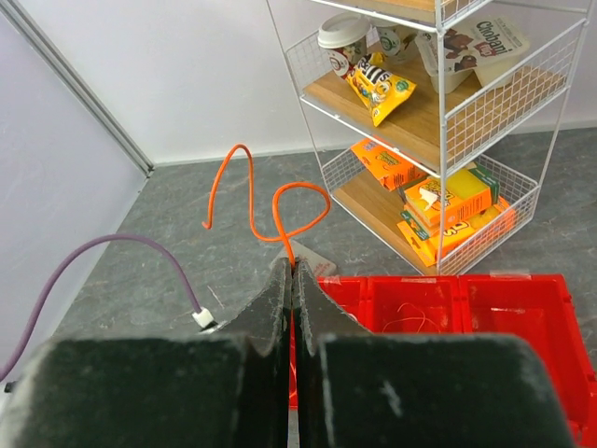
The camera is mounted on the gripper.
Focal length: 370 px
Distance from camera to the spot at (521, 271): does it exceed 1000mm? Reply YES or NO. NO
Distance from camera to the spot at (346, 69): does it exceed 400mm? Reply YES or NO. YES
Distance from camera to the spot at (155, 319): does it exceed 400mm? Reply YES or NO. YES
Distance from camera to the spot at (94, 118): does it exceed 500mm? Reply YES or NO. YES
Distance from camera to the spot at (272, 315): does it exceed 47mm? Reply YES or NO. YES
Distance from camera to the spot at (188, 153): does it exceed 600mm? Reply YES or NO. YES
